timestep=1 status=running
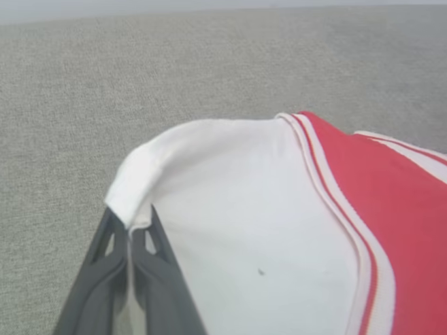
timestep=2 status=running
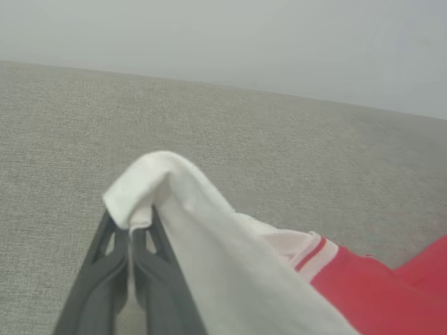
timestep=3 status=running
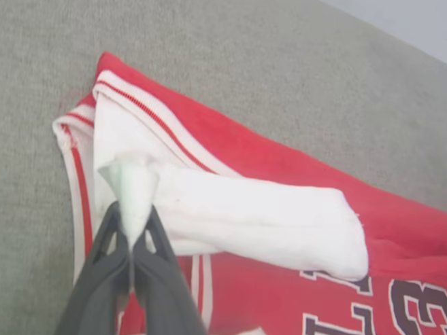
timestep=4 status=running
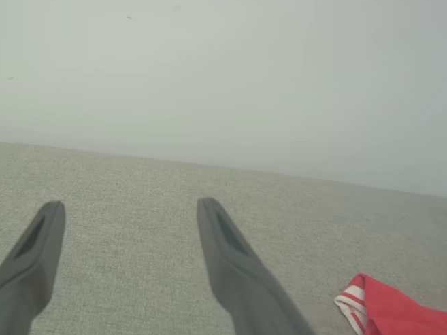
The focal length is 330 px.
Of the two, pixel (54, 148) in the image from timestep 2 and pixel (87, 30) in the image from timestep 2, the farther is pixel (87, 30) in the image from timestep 2.
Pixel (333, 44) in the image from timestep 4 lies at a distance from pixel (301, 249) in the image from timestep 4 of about 39.4 cm.
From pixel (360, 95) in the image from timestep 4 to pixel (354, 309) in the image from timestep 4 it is 45.2 cm.
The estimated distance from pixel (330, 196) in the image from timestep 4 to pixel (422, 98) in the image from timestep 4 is 33.2 cm.
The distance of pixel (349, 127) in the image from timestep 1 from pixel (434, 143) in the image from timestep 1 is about 6.8 cm.
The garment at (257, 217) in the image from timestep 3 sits 15.9 cm from the camera.
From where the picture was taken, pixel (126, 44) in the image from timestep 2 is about 56.4 cm away.
